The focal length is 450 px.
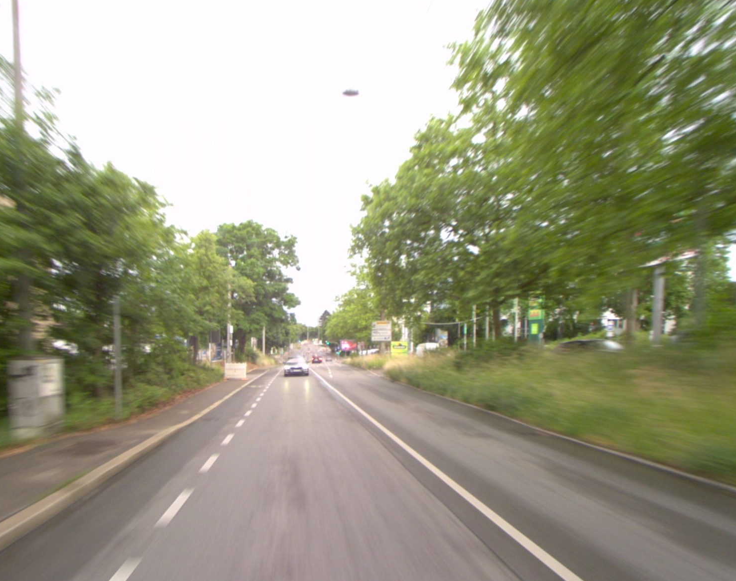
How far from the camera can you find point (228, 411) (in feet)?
43.6

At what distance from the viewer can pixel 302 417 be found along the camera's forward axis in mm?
11572

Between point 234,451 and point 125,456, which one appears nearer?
point 125,456

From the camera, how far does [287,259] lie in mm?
43932

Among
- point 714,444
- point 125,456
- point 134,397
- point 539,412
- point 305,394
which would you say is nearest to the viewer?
point 125,456

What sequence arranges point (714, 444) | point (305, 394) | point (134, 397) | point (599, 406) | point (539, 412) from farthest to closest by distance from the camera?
point (305, 394), point (134, 397), point (539, 412), point (599, 406), point (714, 444)

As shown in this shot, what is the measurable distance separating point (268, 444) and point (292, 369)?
76.9ft

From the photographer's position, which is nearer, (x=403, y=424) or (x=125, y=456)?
(x=125, y=456)

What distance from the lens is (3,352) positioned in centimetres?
887

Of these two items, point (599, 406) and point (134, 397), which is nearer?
point (599, 406)

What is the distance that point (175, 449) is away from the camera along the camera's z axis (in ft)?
25.4

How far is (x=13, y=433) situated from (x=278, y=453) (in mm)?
4595

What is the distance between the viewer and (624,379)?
11.9m

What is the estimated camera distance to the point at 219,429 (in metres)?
10.0

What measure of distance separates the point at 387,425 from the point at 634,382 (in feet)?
18.8

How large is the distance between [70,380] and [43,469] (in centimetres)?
545

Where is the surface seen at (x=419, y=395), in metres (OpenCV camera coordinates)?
(1.94, 4.25, 18.40)

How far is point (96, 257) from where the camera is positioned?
29.3ft

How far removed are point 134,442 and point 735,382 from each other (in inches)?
447

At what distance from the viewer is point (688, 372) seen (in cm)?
1061

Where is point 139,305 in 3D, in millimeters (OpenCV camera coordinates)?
(-8278, 478, 15315)

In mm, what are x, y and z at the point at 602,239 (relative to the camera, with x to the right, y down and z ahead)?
(5438, -1100, 12333)

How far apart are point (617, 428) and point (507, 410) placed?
326 cm
